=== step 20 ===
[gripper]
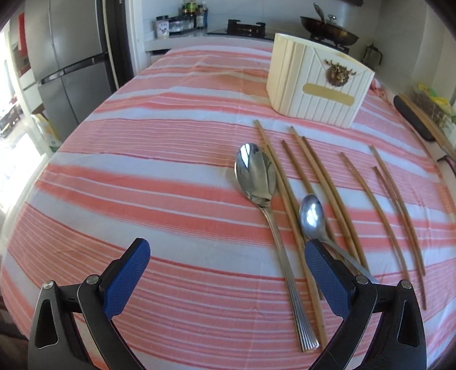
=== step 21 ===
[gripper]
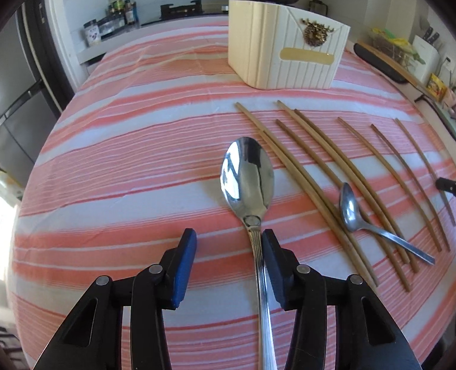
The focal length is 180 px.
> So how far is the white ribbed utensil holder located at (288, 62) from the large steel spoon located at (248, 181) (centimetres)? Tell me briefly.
Around 17.9 centimetres, point to point.
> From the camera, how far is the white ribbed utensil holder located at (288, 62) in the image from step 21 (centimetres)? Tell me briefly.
Looks like 19.0 centimetres.
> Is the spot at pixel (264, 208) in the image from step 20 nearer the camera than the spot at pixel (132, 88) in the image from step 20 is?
Yes.
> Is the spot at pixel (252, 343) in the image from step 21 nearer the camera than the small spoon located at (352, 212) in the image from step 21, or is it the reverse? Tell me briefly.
Pretty sure it's the spot at pixel (252, 343) in the image from step 21.
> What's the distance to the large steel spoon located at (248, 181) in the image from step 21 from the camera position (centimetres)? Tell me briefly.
Its depth is about 12.9 centimetres.
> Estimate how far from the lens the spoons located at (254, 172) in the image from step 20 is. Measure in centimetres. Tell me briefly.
I'd say 17.2 centimetres.
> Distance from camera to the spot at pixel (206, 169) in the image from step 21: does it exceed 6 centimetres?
Yes.
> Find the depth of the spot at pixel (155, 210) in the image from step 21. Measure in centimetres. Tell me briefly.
The spot at pixel (155, 210) in the image from step 21 sits about 13.2 centimetres away.
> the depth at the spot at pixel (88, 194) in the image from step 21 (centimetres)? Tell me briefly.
Approximately 13.7 centimetres.
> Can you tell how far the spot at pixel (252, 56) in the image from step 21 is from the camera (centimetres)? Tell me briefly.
Somewhere near 19.0 centimetres.
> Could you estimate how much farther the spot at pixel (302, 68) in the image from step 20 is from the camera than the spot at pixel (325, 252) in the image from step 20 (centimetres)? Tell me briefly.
Around 11.4 centimetres, I think.
